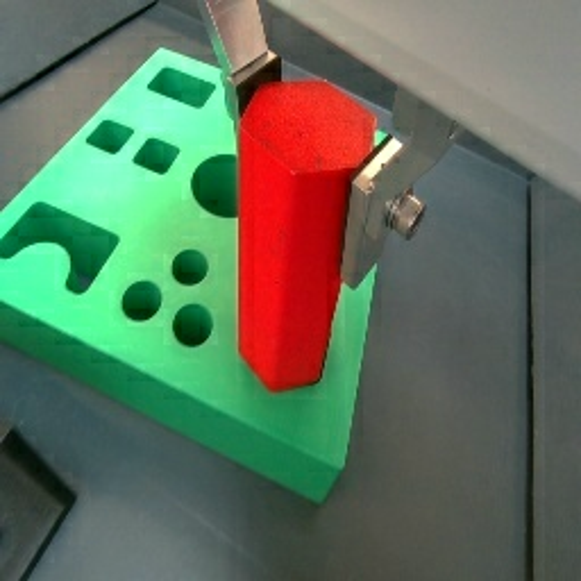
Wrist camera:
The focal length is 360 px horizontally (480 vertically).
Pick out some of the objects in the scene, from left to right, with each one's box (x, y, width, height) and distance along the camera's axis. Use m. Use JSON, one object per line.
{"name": "green board with holes", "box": [0, 50, 372, 452], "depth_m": 0.210}
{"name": "black plastic part", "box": [0, 422, 75, 159], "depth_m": 0.169}

